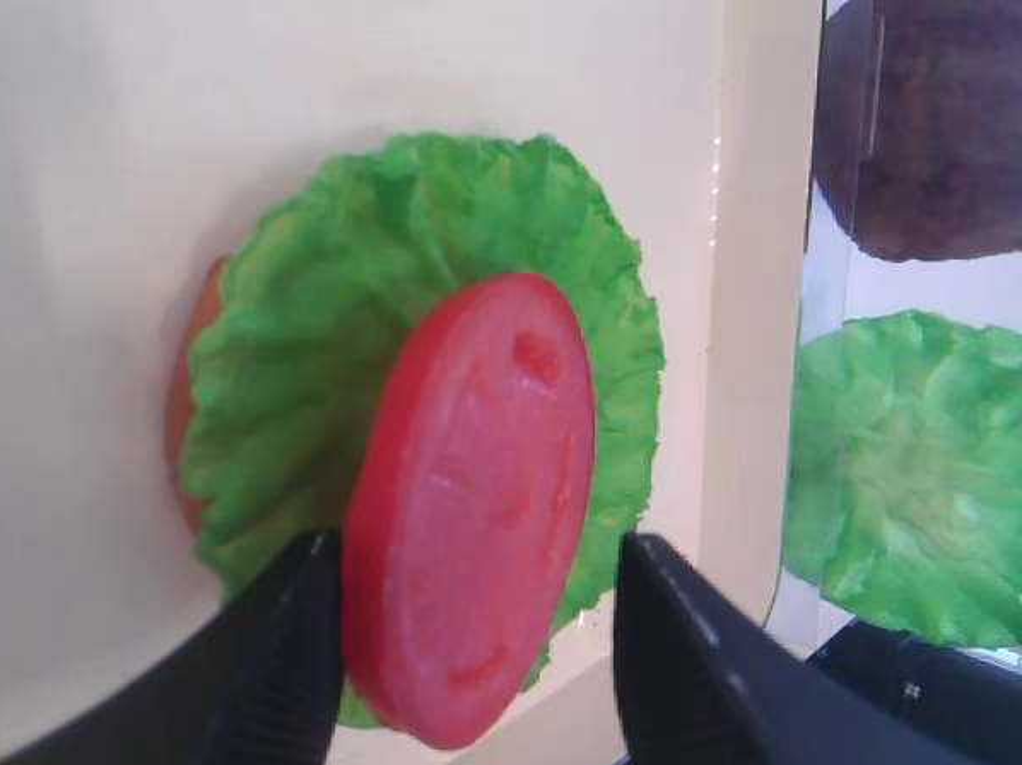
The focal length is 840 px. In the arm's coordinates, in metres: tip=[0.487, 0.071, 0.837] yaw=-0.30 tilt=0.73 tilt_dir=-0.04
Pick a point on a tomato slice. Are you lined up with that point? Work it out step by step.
Tomato slice: at (472, 502)
Where the gripper would land if lowered vertically: (470, 559)
Gap right in the picture ≈ 0.001 m
Gap up in the picture ≈ 0.008 m
Picture right, in the arm's axes = (cos(yaw), sin(yaw)) = (cos(-0.30), sin(-0.30)) = (0.955, -0.296)
Picture up, in the arm's axes = (-sin(yaw), cos(yaw)) = (0.296, 0.955)
Move = gap right × picture right + gap up × picture up = 0.001 × (0.955, -0.296) + 0.008 × (0.296, 0.955) = (0.003, 0.007) m
Target = tip + move = (0.487, 0.071) + (0.003, 0.007) = (0.490, 0.078) m
Length of the move = √(0.003² + 0.007²) = 0.008 m
Lined up (within 0.02 m)? 0.008 < 0.02, so yes
